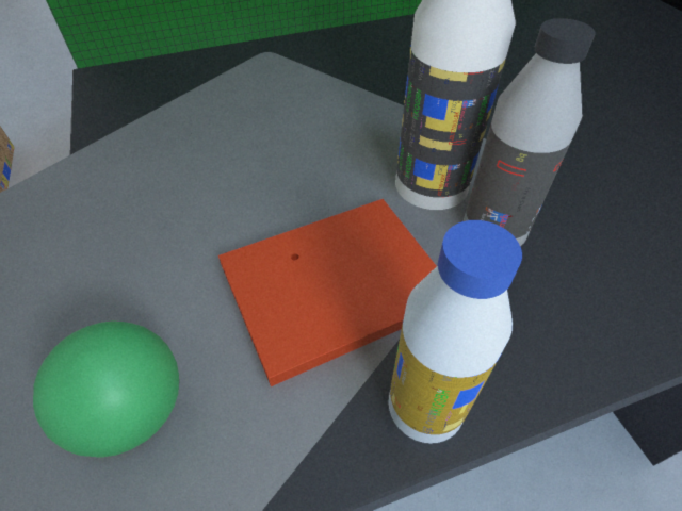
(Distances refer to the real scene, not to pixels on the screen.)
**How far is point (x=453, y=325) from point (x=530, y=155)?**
16.8 centimeters

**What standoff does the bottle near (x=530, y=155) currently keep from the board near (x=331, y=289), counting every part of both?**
4.9 centimeters

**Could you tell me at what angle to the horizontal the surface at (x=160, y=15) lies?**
90 degrees

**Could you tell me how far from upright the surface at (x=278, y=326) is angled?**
90 degrees

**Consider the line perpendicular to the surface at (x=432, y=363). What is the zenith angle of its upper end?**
90 degrees

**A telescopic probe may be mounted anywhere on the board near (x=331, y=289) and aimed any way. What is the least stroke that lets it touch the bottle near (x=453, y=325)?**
3.1 centimeters

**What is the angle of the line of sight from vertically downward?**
40 degrees

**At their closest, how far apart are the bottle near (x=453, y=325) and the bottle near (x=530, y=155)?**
12.3 centimeters

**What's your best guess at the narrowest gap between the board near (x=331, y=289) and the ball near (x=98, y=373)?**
5.1 centimeters

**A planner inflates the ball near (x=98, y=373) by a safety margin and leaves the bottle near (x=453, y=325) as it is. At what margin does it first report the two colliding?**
12.6 centimeters

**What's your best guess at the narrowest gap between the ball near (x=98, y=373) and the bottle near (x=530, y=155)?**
24.6 centimeters

